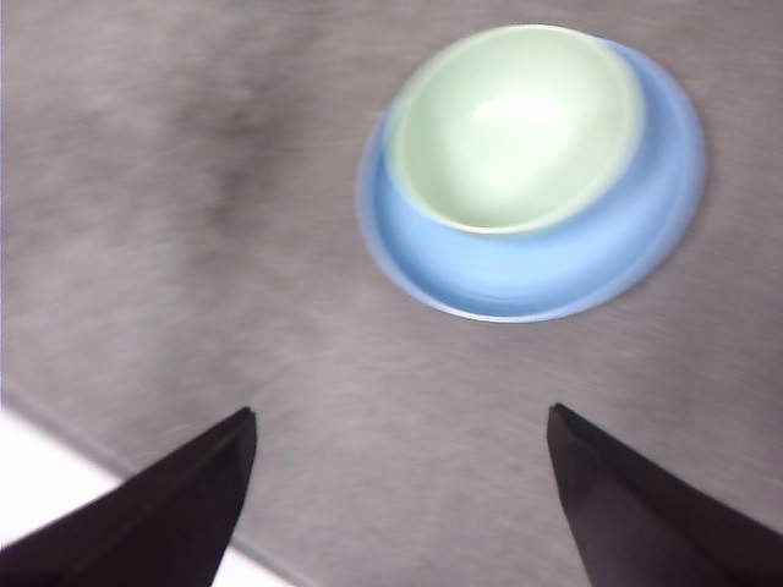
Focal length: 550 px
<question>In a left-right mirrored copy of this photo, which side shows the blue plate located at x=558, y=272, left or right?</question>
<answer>left</answer>
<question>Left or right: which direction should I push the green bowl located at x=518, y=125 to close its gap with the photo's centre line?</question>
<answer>left</answer>
